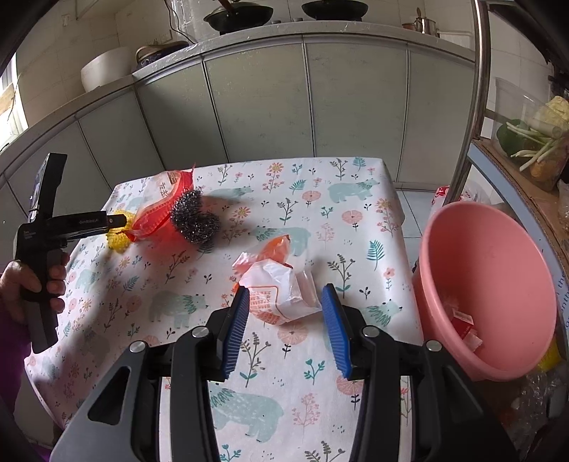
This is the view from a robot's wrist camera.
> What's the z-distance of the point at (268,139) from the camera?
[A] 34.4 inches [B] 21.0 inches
A
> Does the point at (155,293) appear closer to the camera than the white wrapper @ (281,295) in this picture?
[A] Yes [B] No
B
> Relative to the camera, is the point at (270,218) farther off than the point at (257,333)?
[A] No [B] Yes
B
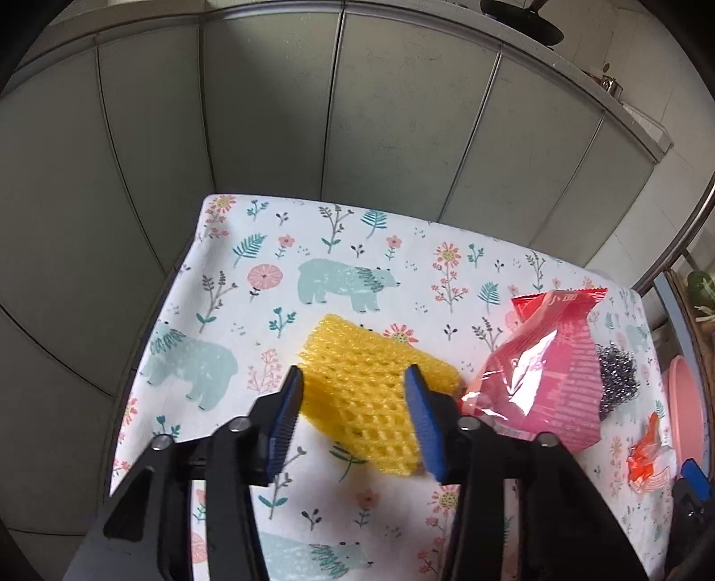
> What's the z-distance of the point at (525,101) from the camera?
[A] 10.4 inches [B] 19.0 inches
B
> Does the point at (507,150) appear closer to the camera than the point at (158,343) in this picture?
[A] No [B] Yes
A
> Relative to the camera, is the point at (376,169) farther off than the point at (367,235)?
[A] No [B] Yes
B
